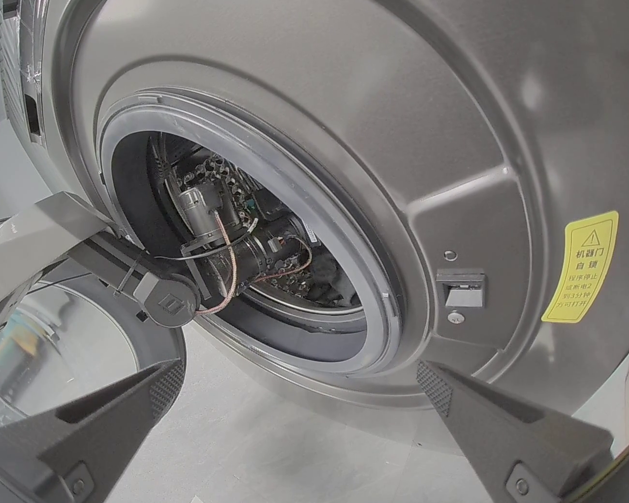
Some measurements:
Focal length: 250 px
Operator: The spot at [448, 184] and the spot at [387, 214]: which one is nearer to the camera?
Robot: The spot at [448, 184]
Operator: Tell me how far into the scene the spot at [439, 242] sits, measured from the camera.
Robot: 0.096 metres
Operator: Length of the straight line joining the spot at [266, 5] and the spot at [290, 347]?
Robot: 0.328 metres
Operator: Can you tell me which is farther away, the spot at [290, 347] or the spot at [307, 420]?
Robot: The spot at [307, 420]
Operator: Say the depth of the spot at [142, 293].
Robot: 0.205 metres
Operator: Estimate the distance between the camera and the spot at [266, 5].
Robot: 0.056 metres
